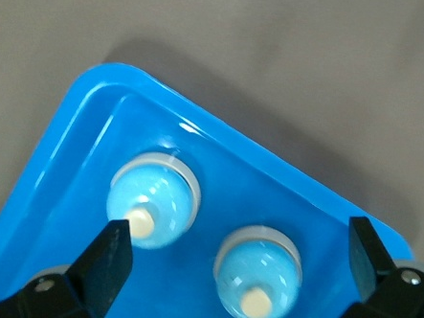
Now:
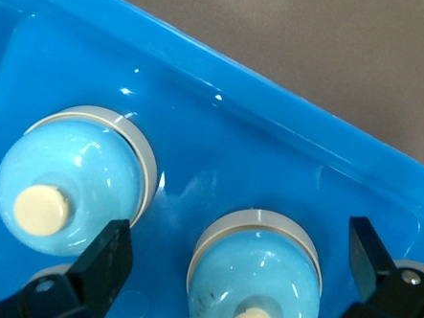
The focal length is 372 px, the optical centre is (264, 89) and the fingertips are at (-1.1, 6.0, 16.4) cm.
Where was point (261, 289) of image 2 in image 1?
[262, 278]
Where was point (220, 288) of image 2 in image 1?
[237, 274]
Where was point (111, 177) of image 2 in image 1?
[176, 203]
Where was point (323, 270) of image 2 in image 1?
[303, 268]
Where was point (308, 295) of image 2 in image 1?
[292, 284]
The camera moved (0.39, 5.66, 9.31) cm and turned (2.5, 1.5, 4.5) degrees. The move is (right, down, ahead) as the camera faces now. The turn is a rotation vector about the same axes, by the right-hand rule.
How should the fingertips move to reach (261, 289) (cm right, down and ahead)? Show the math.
Match in image 1: (262, 278)
Lens distortion: small
Corrected for the turn = (262, 278) rotated by (-2.5, -1.5, -4.5) degrees = (268, 299)
Disparity in y = 299 - 289 = 10 px
Pixels from centre = 299 - 89 = 210 px
Depth = (focal length × move down - pixels from centre × move ahead) / disparity = (372 × 5.66 - 210 × 9.31) / 10 = (2105.52 - 1955.1) / 10 = 150.42 / 10 = 15.0 cm
Right of the camera = (x - centre x) × depth / focal length = (261 - 264) × 15.0 / 372 = -0.1 cm
Down from the camera = (y - centre y) × depth / focal length = (289 - 89) × 15.0 / 372 = 8.1 cm
From the fingertips = (right, down, depth) - fingertips = (-0.1, 8.1, 15.0) - (-1.1, 6.0, 16.4) = (1.0, 2.1, -1.4) cm
Between the fingers? no
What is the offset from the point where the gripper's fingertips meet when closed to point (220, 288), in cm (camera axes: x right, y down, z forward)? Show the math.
Match in image 1: (237, 274)
Lens distortion: small
Corrected for the turn = (237, 274) rotated by (-2.5, -1.5, -4.5) degrees = (242, 297)
Disparity in x = 242 - 220 = 22 px
Pixels from centre = 242 - 264 = -22 px
Depth = (focal length × move right - pixels from centre × move ahead) / disparity = (372 × 0.39 - (-22) × 9.31) / 22 = (145.08 - (-204.82)) / 22 = 349.9 / 22 = 15.9 cm
Right of the camera = (x - centre x) × depth / focal length = (220 - 264) × 15.9 / 372 = -1.9 cm
Down from the camera = (y - centre y) × depth / focal length = (288 - 89) × 15.9 / 372 = 8.5 cm
From the fingertips = (right, down, depth) - fingertips = (-1.9, 8.5, 15.9) - (-1.1, 6.0, 16.4) = (-0.8, 2.5, -0.5) cm
Between the fingers? no
